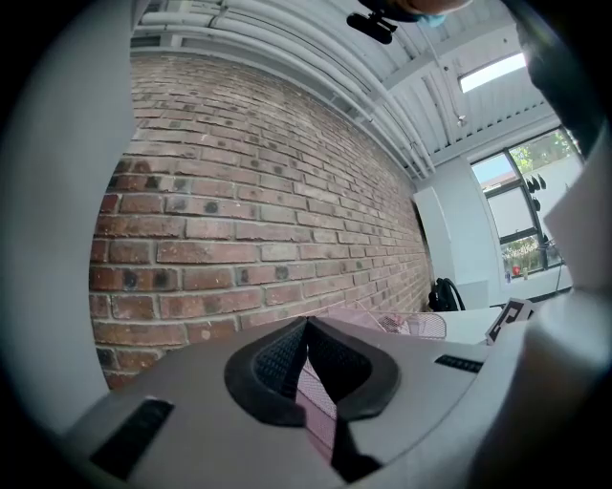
1. what depth is the point at (x=202, y=198) at
Answer in a sentence.
The distance from the camera to the point at (x=202, y=198) is 31.0 centimeters.
2. please estimate depth for the point at (x=414, y=170)
Answer in a sentence.
Relative to the camera, the point at (x=414, y=170) sits at a depth of 193.7 centimeters.
3. Identify the one closer to the camera: the point at (x=291, y=187) or the point at (x=188, y=196). Answer in a sentence.
Of the point at (x=188, y=196) and the point at (x=291, y=187), the one nearer the lens is the point at (x=188, y=196).
